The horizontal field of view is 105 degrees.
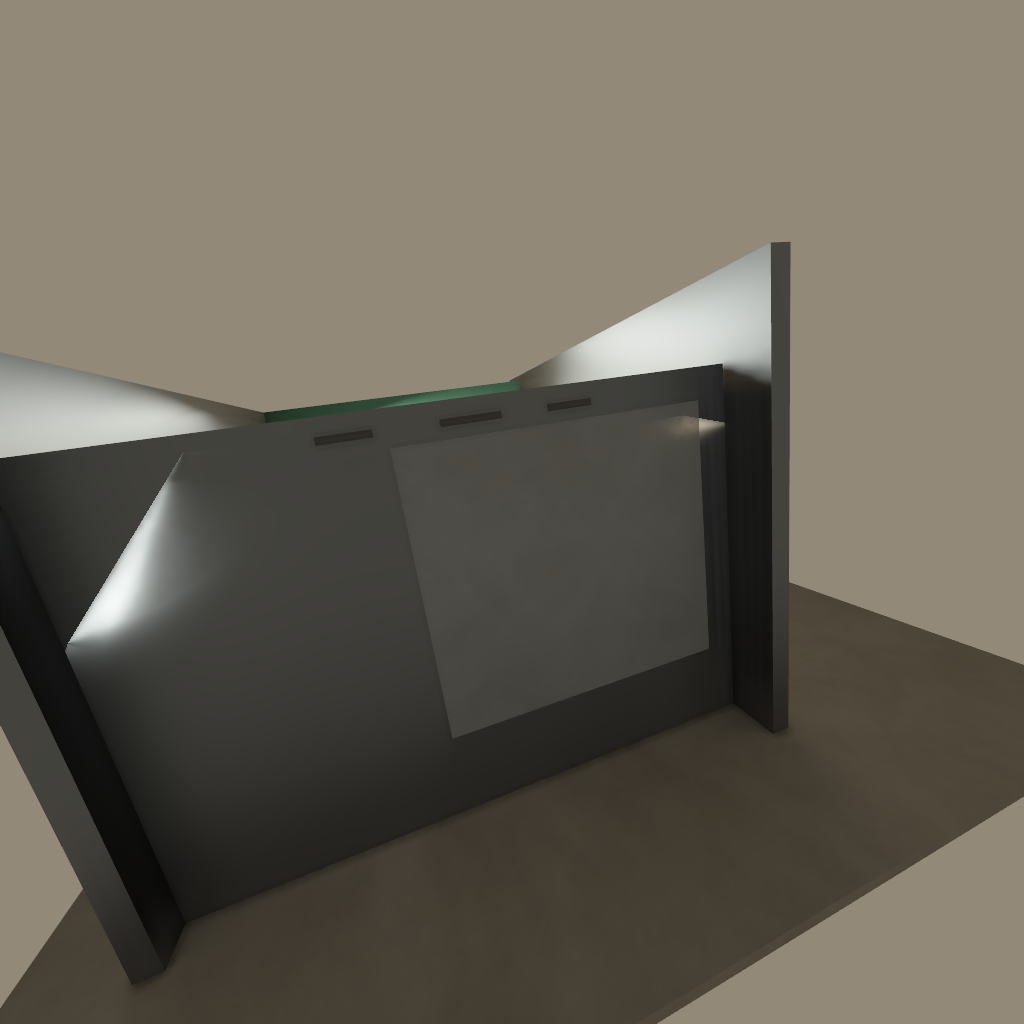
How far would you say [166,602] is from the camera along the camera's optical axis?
4.452ft

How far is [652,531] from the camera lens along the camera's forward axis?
188.1cm

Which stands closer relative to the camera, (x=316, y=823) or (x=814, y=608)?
(x=316, y=823)

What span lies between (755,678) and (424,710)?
5.506 feet

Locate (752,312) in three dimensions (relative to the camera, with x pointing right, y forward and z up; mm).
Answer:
(1007, 1646, 836)

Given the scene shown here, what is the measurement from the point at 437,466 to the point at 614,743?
1681 mm

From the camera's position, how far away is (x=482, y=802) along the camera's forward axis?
1.865 meters

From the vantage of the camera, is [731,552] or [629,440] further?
[731,552]

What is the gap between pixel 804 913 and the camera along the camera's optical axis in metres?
1.312

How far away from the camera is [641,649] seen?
78.03 inches

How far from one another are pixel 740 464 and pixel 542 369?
245.0 centimetres

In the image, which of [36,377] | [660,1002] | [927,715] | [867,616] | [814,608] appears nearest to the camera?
[660,1002]

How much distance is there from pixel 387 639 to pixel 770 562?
1.735 metres

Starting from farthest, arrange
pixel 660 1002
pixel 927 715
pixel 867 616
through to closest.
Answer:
1. pixel 867 616
2. pixel 927 715
3. pixel 660 1002

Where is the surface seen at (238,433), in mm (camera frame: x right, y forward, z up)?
(-929, 1334, 267)

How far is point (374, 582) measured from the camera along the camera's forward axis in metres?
1.548

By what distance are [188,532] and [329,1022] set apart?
1.621m

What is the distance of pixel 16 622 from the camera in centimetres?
116.5

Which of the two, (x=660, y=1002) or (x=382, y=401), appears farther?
(x=382, y=401)

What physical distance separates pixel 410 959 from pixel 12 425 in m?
2.226

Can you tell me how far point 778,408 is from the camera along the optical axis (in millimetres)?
1662

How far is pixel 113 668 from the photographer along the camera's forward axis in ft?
4.413

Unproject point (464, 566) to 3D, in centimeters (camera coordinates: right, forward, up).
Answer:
(-19.8, 164.1, -22.8)
